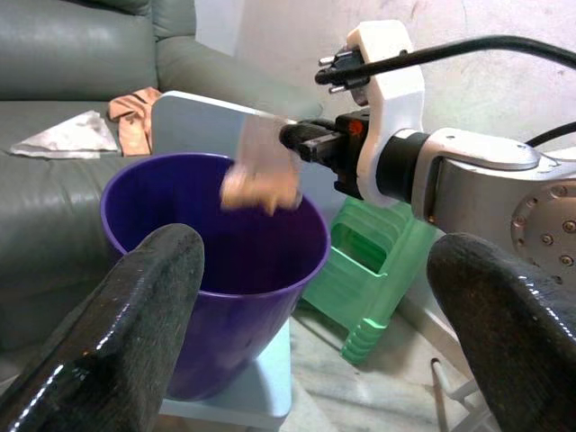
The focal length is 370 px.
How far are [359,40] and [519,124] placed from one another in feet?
2.977

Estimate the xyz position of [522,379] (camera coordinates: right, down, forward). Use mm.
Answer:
(42, 30, 66)

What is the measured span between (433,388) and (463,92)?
0.848 metres

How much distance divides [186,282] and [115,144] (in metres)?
0.831

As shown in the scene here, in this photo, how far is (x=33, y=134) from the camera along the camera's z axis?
2.484 feet

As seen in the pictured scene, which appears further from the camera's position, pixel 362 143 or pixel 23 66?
pixel 23 66

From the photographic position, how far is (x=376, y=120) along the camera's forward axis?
0.220 m

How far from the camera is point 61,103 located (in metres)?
0.885

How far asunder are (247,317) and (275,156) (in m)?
0.181

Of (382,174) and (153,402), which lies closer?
(153,402)

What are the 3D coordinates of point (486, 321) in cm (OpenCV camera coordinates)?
(4.1, 2.2, 7.7)

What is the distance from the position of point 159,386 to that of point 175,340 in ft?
0.035

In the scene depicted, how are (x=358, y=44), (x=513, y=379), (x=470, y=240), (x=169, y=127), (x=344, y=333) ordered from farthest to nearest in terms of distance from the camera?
(x=344, y=333), (x=169, y=127), (x=358, y=44), (x=470, y=240), (x=513, y=379)

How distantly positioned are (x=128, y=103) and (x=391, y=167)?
840 mm

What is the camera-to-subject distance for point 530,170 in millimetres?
174

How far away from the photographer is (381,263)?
3.095 ft

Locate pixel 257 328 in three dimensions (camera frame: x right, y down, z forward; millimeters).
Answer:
(-39, 133, 431)

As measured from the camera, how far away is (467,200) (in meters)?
0.191

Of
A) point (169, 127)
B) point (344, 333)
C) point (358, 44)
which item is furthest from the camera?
point (344, 333)

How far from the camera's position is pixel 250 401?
595mm

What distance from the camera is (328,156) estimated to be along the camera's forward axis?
0.809ft

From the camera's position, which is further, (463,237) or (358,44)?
(358,44)

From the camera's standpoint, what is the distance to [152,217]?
542 millimetres
